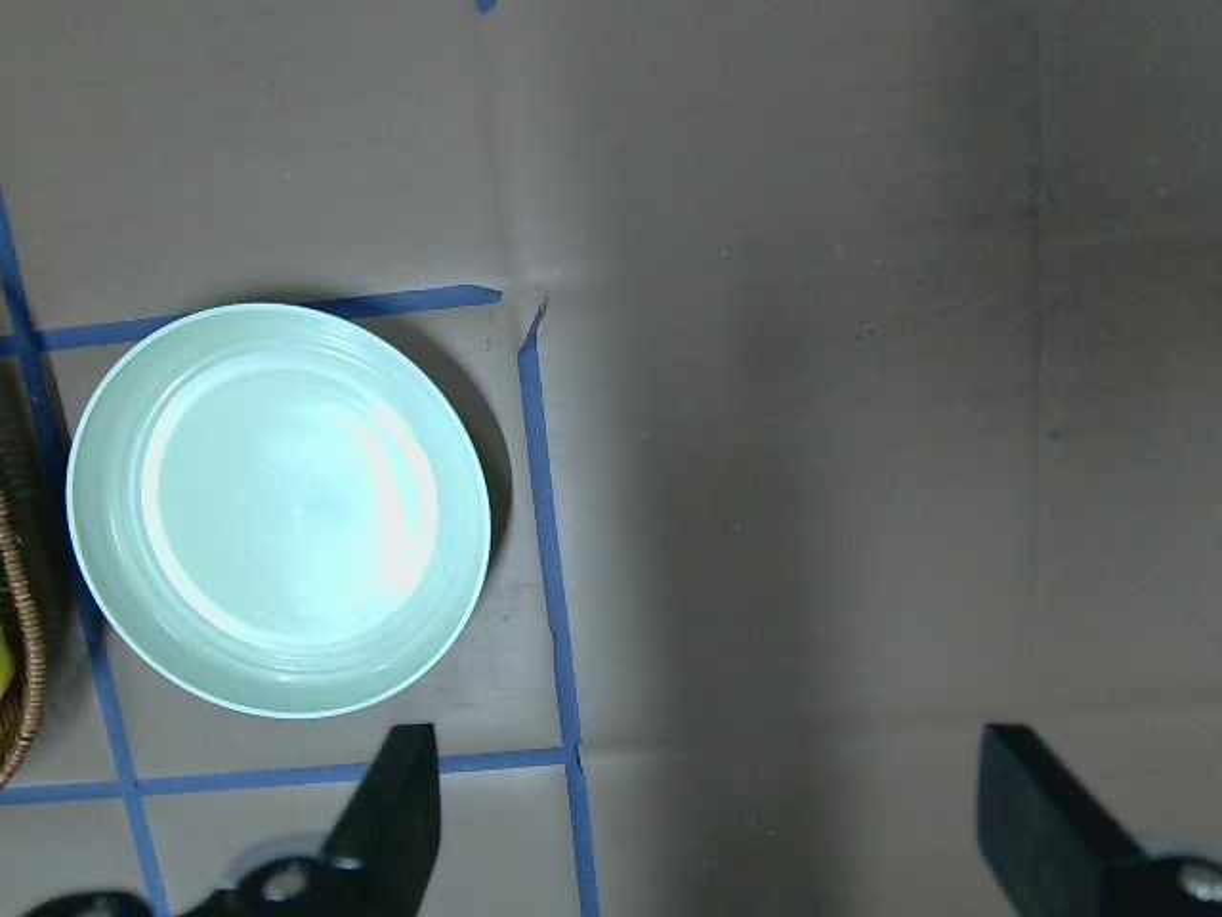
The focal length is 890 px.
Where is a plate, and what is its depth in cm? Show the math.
Location: (277, 491)
Edges: (124, 357), (430, 663)
Apparent span = sqrt((430 - 124)**2 + (663 - 357)**2) = 433 px
True span ~ 19.7 cm
Distance from the camera = focal length * true span / apparent span = 890 * 19.7 / 433 = 40.5 cm
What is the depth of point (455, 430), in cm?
40.9
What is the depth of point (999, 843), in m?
0.14
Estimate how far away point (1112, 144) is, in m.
0.39
